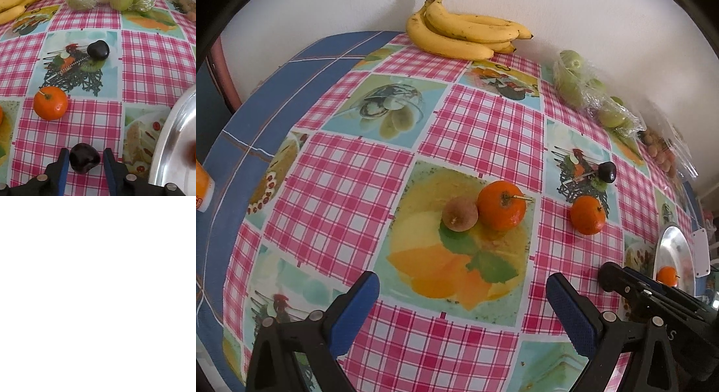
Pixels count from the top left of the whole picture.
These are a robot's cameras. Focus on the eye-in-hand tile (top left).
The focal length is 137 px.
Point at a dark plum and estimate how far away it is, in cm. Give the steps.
Position in the image: (84, 158)
Endpoints: (74, 145), (91, 169)
Size in the image = √((91 − 74)² + (169 − 145)²) = 29 px
Real size ≈ 2.7 cm
Depth = focal length × real size / size in the image = 137 × 2.7 / 29 = 12.8 cm
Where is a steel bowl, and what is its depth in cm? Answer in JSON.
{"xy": [185, 102], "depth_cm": 10.7}
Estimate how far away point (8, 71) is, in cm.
19.1
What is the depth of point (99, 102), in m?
0.153
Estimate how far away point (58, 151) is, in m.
0.144
